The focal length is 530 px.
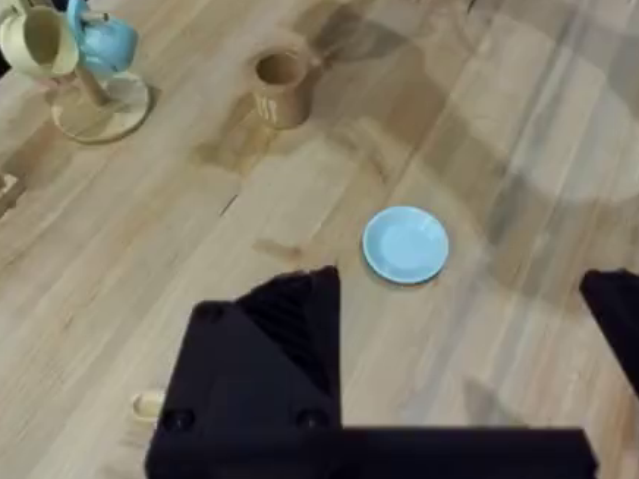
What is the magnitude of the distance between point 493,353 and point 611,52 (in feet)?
1.33

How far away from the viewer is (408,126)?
565 millimetres

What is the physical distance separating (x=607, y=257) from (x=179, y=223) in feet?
1.33

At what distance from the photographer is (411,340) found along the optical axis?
457mm

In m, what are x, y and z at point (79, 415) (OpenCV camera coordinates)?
(-0.192, 0.141, 0.435)

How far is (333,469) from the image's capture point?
0.09 m

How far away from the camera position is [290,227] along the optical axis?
0.51 meters

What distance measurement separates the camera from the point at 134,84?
1.936ft

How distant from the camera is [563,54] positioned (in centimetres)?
60.9

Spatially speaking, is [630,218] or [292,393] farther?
[630,218]

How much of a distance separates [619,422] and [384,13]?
50.6cm

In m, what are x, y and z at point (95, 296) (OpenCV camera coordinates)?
(-0.198, 0.051, 0.484)

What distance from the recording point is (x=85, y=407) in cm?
43.8

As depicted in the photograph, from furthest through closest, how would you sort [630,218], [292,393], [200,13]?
[200,13], [630,218], [292,393]

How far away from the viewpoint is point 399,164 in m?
0.54

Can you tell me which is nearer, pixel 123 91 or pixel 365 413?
pixel 365 413

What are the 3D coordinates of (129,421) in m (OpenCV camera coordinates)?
(-0.151, 0.145, 0.433)

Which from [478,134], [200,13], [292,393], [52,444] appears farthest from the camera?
[200,13]

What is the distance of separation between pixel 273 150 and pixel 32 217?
9.46 inches

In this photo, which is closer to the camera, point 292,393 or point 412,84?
point 292,393

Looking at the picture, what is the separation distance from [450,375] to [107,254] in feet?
1.07

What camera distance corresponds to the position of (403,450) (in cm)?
9.4

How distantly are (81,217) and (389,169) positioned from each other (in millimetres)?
304
